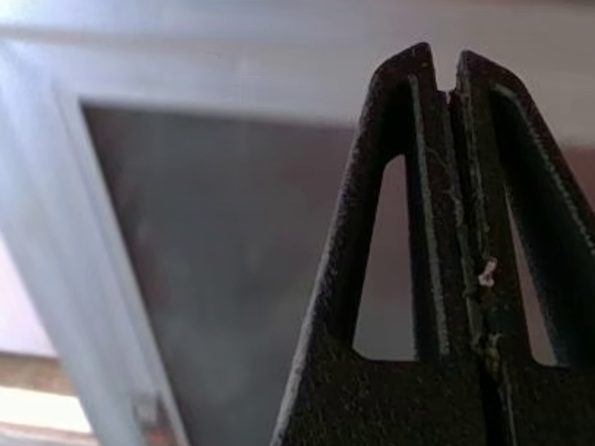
depth at the spot at [97, 318]: 59 centimeters.
depth at the spot at [211, 413]: 67 centimeters.
depth at the spot at [250, 180]: 46 centimeters.
depth at the spot at [244, 157]: 44 centimeters.
depth at the spot at [124, 253]: 52 centimeters.
depth at the spot at [129, 303]: 57 centimeters.
distance from camera to the spot at [78, 201]: 49 centimeters.
spatial distance the spot at [97, 318] to the spot at [129, 303]: 3 centimeters.
